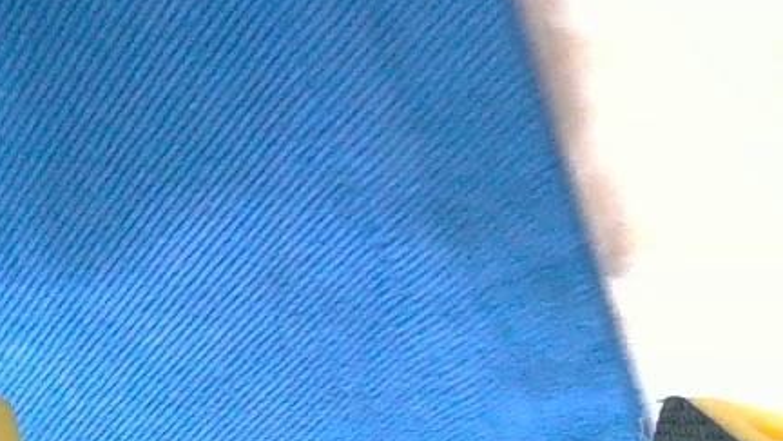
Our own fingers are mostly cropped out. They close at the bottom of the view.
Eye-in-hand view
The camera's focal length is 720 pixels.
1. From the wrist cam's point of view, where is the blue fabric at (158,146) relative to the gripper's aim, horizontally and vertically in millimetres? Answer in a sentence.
To face the blue fabric head-on, the hand should translate 26 millimeters left and 31 millimeters up.
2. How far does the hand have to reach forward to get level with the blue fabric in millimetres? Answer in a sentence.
The gripper's remaining advance to be level with the blue fabric is 22 millimeters.
